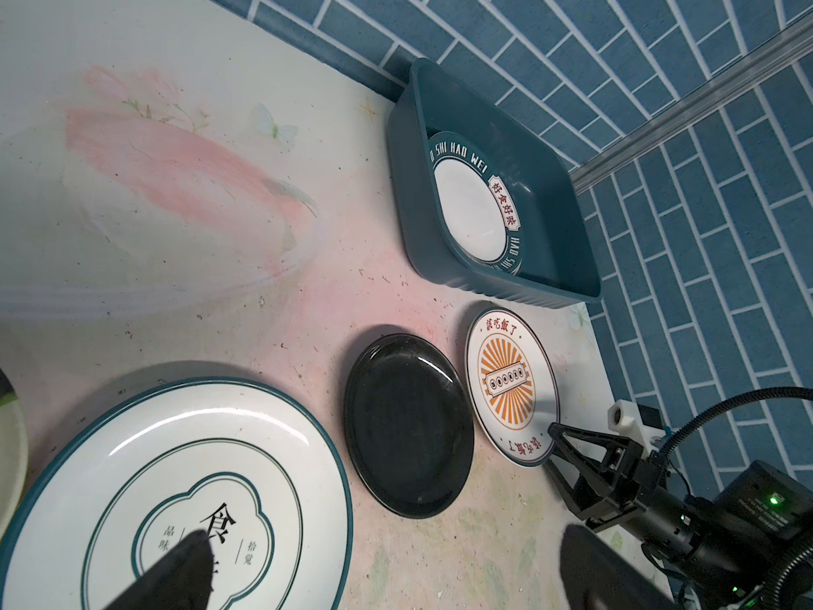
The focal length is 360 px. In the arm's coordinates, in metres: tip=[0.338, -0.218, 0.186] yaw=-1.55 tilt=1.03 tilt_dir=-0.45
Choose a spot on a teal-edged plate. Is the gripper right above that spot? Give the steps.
Teal-edged plate: at (176, 501)
Where the gripper would land: (210, 519)
Error right in the image: about -0.020 m
Error up in the image: about 0.010 m
Image right, in the arm's axes = (cos(yaw), sin(yaw)) = (cos(-1.55), sin(-1.55)) = (0.021, -1.000)
Image up, in the arm's axes = (-sin(yaw), cos(yaw)) = (1.000, 0.021)
Move = error right * image right + error up * image up = -0.020 * (0.021, -1.000) + 0.010 * (1.000, 0.021) = (0.010, 0.020) m
Goal = tip + move = (0.338, -0.218) + (0.010, 0.020) = (0.348, -0.198) m
Length of the move = sqrt(0.010^2 + 0.020^2) = 0.022 m
Lined up (within 0.02 m)? 0.022 >= 0.02, so no
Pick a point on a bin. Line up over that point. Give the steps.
Bin: at (404, 181)
Where the gripper would land: (210, 519)
Error right in the image: about 0.135 m
Error up in the image: about 0.307 m
Image right, in the arm's axes = (cos(yaw), sin(yaw)) = (cos(-1.55), sin(-1.55)) = (0.021, -1.000)
Image up, in the arm's axes = (-sin(yaw), cos(yaw)) = (1.000, 0.021)
Move = error right * image right + error up * image up = 0.135 * (0.021, -1.000) + 0.307 * (1.000, 0.021) = (0.310, -0.129) m
Goal = tip + move = (0.338, -0.218) + (0.310, -0.129) = (0.648, -0.347) m
Length of the move = sqrt(0.310^2 + (-0.129)^2) = 0.336 m
Lined up before moving (within 0.02 m)? 0.336 >= 0.02, so no
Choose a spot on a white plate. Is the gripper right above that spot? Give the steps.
White plate: at (465, 209)
Where the gripper would land: (210, 519)
Error right in the image: about 0.234 m
Error up in the image: about 0.321 m
Image right, in the arm's axes = (cos(yaw), sin(yaw)) = (cos(-1.55), sin(-1.55)) = (0.021, -1.000)
Image up, in the arm's axes = (-sin(yaw), cos(yaw)) = (1.000, 0.021)
Move = error right * image right + error up * image up = 0.234 * (0.021, -1.000) + 0.321 * (1.000, 0.021) = (0.326, -0.227) m
Goal = tip + move = (0.338, -0.218) + (0.326, -0.227) = (0.664, -0.445) m
Length of the move = sqrt(0.326^2 + (-0.227)^2) = 0.397 m
Lined up (within 0.02 m)? 0.397 >= 0.02, so no
